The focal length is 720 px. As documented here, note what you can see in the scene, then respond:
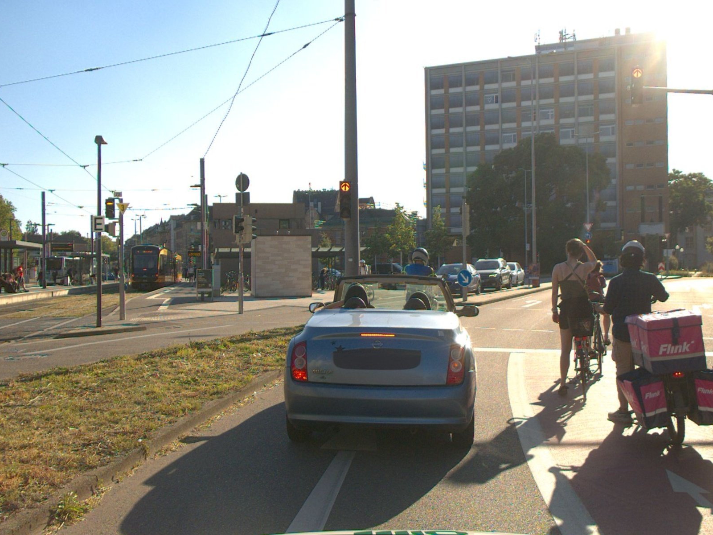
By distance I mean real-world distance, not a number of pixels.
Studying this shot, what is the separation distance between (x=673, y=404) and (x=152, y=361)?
22.2 ft

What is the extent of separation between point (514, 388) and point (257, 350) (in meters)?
4.15

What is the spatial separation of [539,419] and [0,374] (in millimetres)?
7876

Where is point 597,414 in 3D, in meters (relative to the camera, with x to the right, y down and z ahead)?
(2.53, 1.47, 7.50)

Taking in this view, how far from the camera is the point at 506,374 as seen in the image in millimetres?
10178

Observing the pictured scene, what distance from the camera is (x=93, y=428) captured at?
620 cm

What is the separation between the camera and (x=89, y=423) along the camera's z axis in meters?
6.54

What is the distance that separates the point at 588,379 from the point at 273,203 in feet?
213

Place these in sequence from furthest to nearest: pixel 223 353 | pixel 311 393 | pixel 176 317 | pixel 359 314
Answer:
pixel 176 317 > pixel 223 353 > pixel 359 314 > pixel 311 393

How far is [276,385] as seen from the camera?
361 inches

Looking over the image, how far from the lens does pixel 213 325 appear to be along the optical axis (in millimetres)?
19731

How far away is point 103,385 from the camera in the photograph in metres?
8.30

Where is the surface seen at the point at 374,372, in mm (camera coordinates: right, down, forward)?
(153, 813, 5875)

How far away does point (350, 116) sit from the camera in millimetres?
16455

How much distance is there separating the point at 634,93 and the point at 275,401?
40.7 ft

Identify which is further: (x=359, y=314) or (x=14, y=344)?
(x=14, y=344)

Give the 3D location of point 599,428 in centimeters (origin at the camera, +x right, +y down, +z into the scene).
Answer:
(235, 148, 691)

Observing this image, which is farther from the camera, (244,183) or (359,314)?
(244,183)

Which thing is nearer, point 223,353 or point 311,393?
point 311,393

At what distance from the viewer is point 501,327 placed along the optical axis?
1759 centimetres

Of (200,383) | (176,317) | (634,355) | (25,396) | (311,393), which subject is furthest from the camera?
(176,317)

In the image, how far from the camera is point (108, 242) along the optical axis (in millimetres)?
18451

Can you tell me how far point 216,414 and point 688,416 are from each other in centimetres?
438
